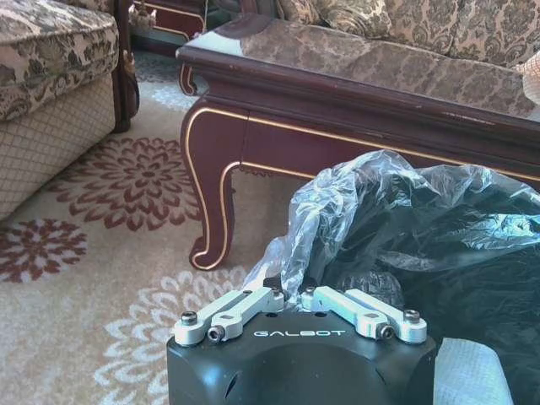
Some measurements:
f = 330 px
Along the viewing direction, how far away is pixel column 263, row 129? 23.7in
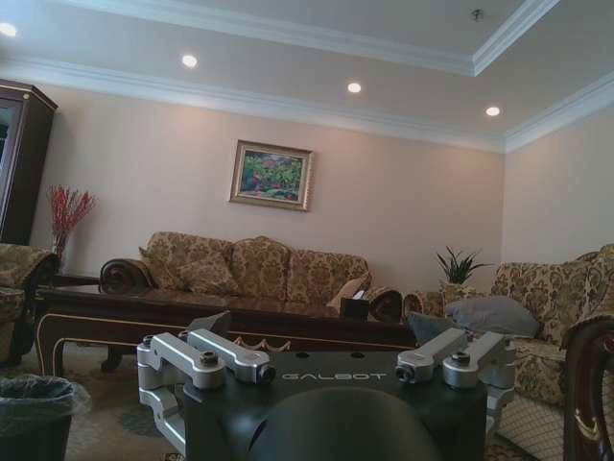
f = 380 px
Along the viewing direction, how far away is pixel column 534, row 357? 59.7in
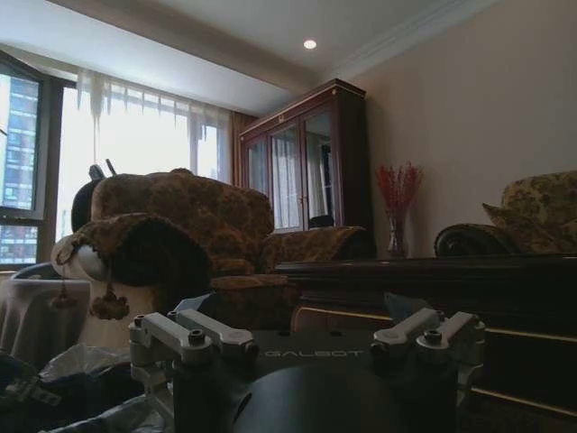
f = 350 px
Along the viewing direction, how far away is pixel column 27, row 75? 121.7in
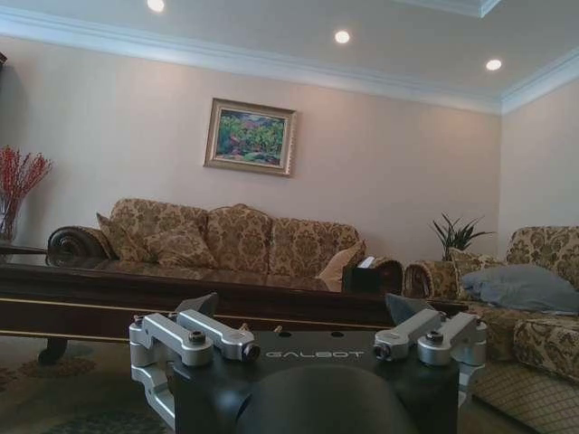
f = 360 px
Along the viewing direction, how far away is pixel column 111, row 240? 89.5in
